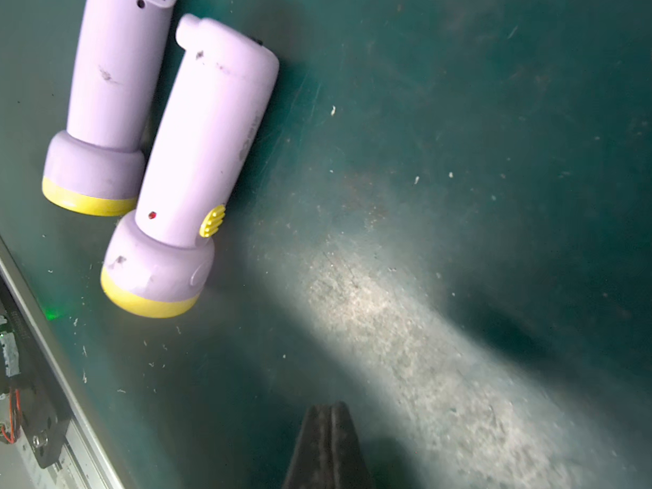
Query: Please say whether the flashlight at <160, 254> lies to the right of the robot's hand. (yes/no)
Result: no
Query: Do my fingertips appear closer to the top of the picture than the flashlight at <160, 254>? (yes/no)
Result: no
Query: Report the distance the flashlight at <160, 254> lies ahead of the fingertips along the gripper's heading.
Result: 7.0 cm
